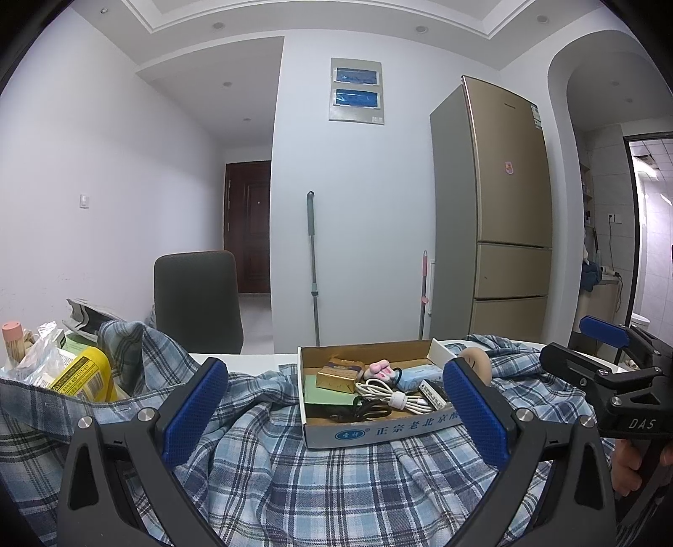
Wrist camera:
1. depth of the spot at pixel x=455, y=168
[1] 110.9 centimeters
[2] 13.9 centimeters
[3] 27.8 centimeters
[4] 55.5 centimeters
1
2. How far back from the lens is the spot at pixel x=478, y=368?
[1] 6.1 centimeters
[2] 28.6 centimeters
[3] 2.8 centimeters
[4] 13.2 centimeters
2
3. The spot at pixel x=467, y=230 and the spot at pixel x=337, y=306: which of them is farther from the lens?
[1] the spot at pixel x=467, y=230
[2] the spot at pixel x=337, y=306
2
